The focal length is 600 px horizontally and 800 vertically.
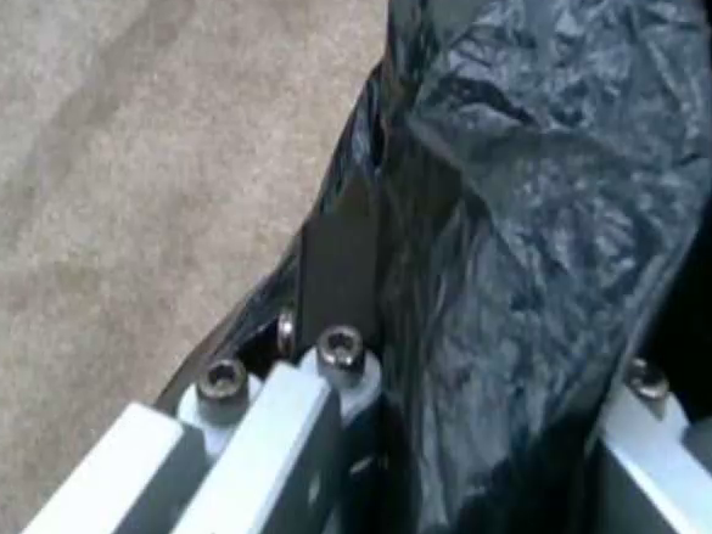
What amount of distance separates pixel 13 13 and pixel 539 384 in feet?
2.164

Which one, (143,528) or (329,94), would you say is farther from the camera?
(329,94)

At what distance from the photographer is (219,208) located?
0.513 m

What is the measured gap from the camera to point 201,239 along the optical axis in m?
0.496

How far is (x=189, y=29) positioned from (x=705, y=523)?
2.017 feet

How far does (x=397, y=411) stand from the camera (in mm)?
90

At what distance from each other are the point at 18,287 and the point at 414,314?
0.451 m

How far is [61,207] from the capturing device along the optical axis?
0.489 metres

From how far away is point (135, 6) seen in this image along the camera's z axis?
611 millimetres

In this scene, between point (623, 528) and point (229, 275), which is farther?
point (229, 275)

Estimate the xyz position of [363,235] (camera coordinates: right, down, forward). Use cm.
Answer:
(0.1, -0.5, 11.9)

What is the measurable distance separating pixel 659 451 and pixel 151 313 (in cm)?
42.9

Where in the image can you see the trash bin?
(554,135)

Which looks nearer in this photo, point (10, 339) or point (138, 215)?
point (10, 339)

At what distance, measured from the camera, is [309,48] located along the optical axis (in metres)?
0.621

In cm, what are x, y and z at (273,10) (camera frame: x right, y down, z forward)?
(-9.2, -21.2, 63.9)

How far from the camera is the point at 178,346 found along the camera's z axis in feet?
1.479

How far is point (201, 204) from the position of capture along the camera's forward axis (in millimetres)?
511
